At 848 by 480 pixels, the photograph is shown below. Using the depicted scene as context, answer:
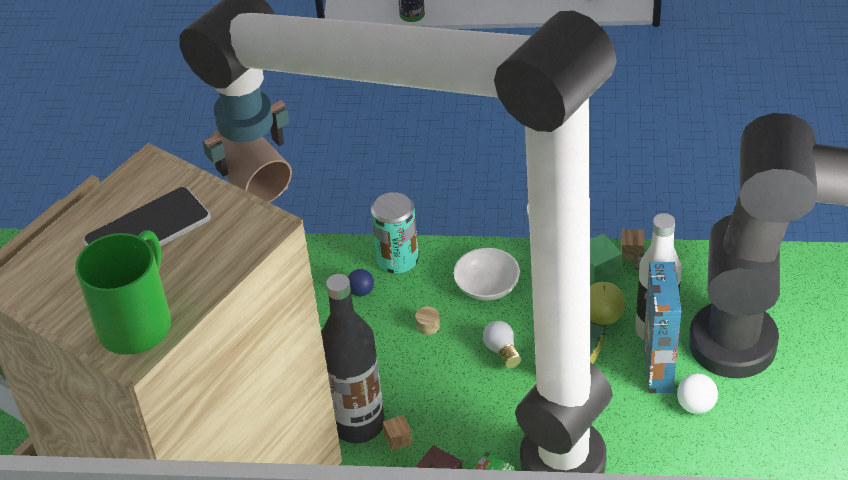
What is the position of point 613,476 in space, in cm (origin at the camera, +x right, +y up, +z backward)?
(20.2, -25.2, -163.2)

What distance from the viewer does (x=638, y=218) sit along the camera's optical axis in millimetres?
3302

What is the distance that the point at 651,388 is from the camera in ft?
7.21

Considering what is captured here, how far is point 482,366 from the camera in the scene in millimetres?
2258

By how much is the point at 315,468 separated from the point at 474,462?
1.705 ft

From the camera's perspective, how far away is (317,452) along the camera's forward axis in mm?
2080

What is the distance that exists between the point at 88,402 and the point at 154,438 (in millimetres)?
92

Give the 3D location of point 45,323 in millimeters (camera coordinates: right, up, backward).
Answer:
(-425, -94, -1718)

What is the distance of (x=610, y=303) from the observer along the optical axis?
2258 mm

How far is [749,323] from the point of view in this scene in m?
2.17

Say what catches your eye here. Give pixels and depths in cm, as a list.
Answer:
- bulb (501, 342): 224.0 cm
- mug (129, 306): 162.6 cm

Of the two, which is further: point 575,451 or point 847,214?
point 847,214

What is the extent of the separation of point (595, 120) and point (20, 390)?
1.94m

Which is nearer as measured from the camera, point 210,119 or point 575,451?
point 575,451

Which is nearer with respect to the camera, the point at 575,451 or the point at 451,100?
the point at 575,451

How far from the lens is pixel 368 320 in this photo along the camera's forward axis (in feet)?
7.65

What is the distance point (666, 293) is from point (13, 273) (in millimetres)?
872

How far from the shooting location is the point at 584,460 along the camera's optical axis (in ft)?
6.85
